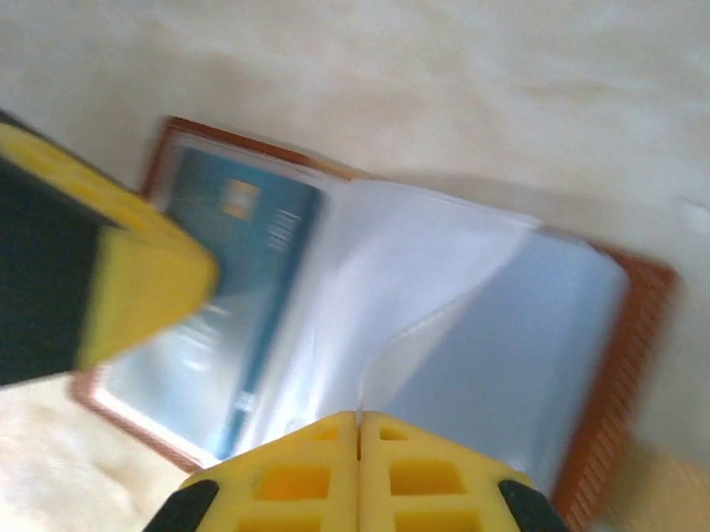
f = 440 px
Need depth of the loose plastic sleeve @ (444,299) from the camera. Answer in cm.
11.8 cm
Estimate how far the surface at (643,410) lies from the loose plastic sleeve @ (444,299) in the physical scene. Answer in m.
0.054 m
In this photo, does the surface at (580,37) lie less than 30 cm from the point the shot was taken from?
Yes
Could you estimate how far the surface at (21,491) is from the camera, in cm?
15.5 cm
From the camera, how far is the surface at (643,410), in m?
0.103 m
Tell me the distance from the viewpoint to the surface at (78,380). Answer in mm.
153 mm
